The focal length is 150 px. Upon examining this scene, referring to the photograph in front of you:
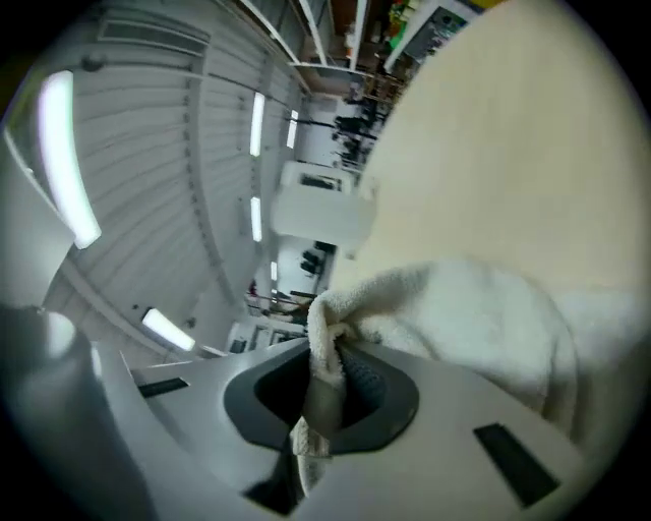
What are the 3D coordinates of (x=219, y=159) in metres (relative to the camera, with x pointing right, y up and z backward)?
(-1.786, 1.696, -1.952)

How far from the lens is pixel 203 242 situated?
2186 millimetres

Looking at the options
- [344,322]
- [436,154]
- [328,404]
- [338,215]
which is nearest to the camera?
[328,404]

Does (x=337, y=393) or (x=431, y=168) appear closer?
(x=337, y=393)

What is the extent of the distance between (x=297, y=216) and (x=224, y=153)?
115.18 inches

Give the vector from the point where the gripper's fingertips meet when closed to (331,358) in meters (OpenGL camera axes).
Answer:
(0.009, -0.007, 0.021)

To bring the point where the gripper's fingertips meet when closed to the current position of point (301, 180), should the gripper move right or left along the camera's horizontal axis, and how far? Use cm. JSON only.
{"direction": "left", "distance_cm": 6.0}

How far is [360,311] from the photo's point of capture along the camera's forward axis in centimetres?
11.0

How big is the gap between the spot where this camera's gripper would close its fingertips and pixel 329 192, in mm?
341

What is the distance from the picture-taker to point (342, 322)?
0.107m

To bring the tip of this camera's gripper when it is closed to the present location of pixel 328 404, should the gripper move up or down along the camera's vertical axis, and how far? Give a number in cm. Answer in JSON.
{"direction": "down", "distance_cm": 2.6}

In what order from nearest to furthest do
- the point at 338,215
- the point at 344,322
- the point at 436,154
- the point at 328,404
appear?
1. the point at 328,404
2. the point at 344,322
3. the point at 436,154
4. the point at 338,215

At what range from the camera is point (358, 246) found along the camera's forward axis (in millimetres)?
405

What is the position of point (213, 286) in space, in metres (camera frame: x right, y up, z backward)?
(-2.241, -0.483, -2.598)

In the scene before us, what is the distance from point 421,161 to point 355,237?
22.2cm

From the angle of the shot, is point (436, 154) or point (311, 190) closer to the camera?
point (436, 154)

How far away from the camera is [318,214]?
0.361 meters

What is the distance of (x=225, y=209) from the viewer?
251.3 cm

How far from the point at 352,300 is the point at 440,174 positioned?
204 millimetres

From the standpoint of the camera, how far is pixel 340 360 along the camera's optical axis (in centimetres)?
8.8

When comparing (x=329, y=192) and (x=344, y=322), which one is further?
(x=329, y=192)

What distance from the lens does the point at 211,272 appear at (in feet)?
8.180

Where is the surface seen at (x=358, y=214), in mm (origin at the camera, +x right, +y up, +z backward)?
(75, 114, -357)

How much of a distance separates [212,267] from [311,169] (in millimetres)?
3052

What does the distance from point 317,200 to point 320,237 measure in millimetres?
94

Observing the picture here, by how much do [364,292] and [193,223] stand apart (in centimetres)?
277.4

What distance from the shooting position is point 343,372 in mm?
82
